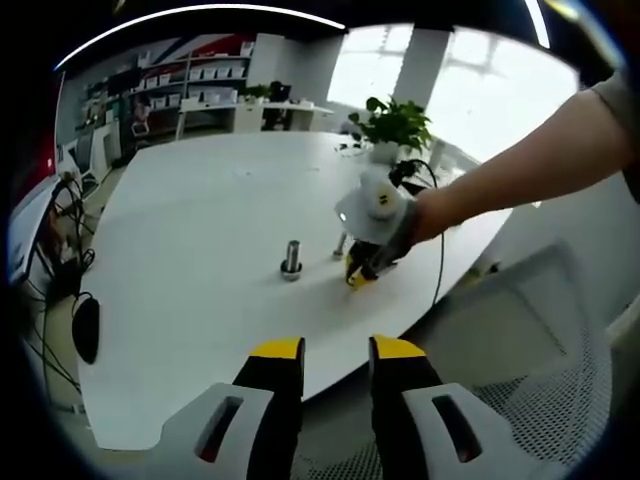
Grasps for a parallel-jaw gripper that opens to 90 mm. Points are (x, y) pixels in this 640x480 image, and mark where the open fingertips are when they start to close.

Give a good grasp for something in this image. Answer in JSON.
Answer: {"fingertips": [[276, 260], [308, 260]]}

